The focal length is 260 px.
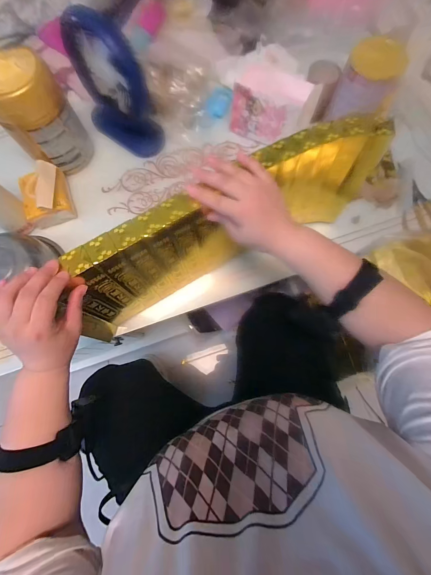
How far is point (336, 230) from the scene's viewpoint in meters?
0.578

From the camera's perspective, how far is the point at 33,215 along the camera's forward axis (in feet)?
1.749

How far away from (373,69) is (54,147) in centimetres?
62.6

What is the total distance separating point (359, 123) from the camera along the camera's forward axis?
36.4 centimetres

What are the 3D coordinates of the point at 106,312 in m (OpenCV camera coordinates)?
(-0.187, 0.043, 0.444)

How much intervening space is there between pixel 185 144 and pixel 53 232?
0.362m

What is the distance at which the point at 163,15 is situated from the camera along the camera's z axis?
71.7 cm

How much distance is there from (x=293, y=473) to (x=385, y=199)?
0.609 metres

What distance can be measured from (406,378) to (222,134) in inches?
24.72

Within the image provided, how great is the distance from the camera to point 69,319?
1.060 feet

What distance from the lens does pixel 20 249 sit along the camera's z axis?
483mm

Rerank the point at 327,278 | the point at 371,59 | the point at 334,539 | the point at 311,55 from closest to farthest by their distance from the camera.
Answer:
1. the point at 334,539
2. the point at 327,278
3. the point at 371,59
4. the point at 311,55

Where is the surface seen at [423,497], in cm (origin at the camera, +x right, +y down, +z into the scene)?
(14.6, 14.8, 18.2)

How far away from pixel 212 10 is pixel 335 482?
1.124m

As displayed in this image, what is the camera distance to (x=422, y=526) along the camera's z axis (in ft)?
0.562

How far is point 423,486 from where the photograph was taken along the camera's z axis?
187mm

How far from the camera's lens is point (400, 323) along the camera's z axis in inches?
12.45

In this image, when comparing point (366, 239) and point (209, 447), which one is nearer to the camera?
point (209, 447)

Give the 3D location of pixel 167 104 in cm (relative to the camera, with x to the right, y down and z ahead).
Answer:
(-10.4, -39.6, 56.2)

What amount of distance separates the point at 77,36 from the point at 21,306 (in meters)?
0.519

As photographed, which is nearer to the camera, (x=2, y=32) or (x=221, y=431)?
(x=221, y=431)

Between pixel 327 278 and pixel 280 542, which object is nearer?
pixel 280 542

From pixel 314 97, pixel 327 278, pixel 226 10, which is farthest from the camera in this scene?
pixel 226 10
